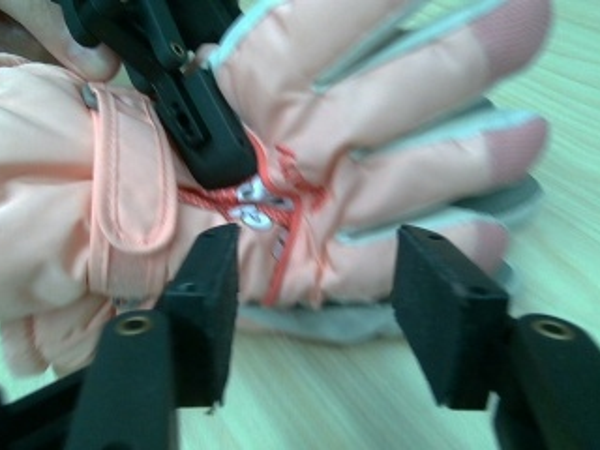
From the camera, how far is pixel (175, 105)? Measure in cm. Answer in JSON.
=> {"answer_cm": 12.7}
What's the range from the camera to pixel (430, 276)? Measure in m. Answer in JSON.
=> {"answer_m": 0.082}
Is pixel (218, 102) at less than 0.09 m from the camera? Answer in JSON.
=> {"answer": false}
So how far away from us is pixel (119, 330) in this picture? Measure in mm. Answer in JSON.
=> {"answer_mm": 65}
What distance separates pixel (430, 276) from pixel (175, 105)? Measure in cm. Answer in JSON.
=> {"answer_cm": 9.3}
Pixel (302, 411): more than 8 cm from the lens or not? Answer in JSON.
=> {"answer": true}
